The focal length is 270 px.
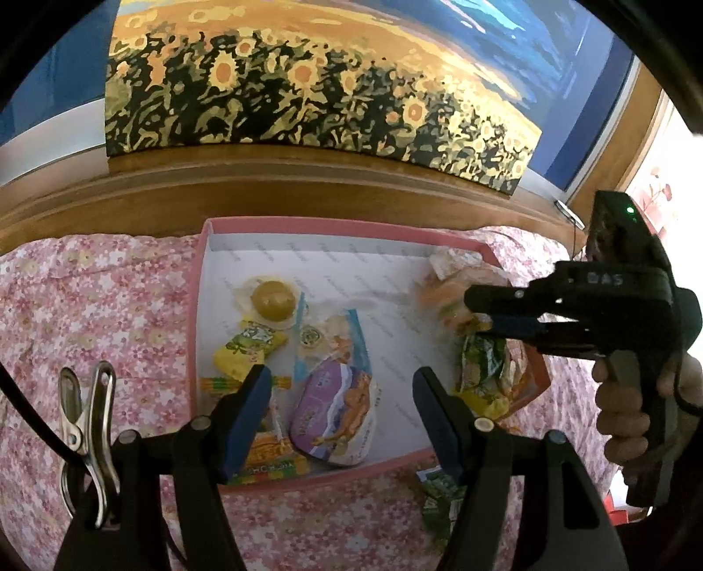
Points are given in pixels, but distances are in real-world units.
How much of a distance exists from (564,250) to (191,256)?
1.785 ft

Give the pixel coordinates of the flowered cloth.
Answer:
(96, 308)

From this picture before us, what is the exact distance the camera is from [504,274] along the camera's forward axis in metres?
0.20

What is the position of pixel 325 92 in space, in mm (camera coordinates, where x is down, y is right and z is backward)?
(-169, -11, -173)

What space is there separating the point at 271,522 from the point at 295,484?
38 mm

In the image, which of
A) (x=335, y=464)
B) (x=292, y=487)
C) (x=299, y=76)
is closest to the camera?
(x=292, y=487)

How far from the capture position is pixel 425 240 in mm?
242

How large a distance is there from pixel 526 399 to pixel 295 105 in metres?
0.31

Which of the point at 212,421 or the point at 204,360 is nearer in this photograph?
the point at 212,421

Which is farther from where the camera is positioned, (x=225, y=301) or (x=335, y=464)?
(x=225, y=301)

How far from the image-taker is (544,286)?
119mm

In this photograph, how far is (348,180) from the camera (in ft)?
0.68

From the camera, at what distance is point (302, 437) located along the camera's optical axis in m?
0.13

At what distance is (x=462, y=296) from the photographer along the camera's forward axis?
190mm

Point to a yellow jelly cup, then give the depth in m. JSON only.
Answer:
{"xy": [269, 301], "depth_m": 0.170}

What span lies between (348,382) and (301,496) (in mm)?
75

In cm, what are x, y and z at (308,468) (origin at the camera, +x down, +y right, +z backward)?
(9.0, -1.7, -12.2)

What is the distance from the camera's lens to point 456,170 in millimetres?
268

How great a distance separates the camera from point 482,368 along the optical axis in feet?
0.59
